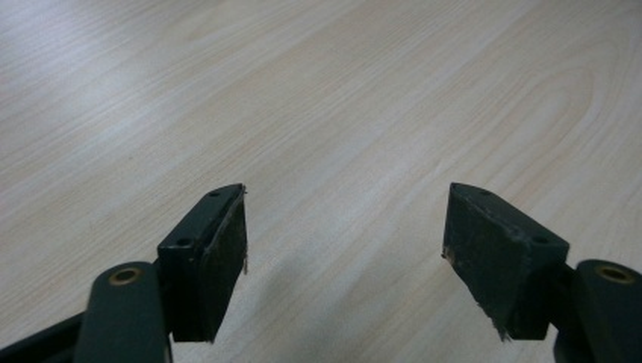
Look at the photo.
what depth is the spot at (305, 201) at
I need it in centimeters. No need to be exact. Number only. 14
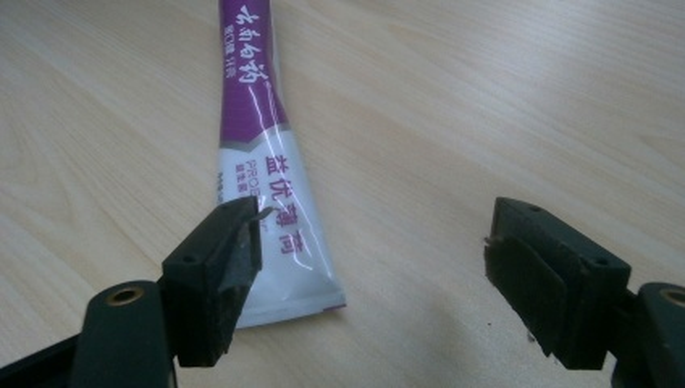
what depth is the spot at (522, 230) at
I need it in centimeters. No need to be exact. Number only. 8
